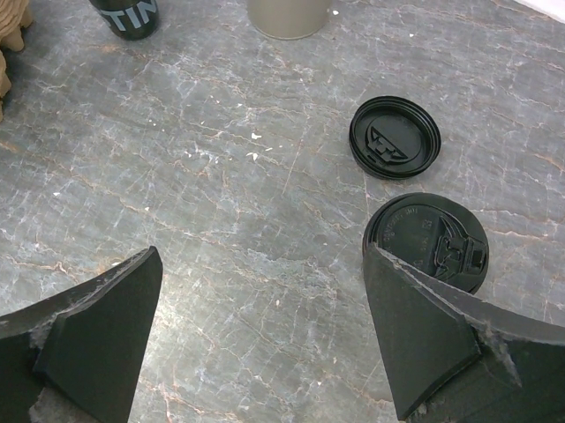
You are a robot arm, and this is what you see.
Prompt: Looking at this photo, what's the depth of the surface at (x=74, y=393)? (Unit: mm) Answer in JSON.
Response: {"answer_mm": 79}

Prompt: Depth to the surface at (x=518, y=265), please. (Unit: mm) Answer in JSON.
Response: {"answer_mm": 376}

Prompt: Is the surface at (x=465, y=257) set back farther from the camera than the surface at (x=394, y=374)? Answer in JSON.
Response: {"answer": true}

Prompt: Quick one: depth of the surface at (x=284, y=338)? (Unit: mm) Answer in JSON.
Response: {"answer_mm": 355}

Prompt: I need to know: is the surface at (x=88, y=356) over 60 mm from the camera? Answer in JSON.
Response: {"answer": true}

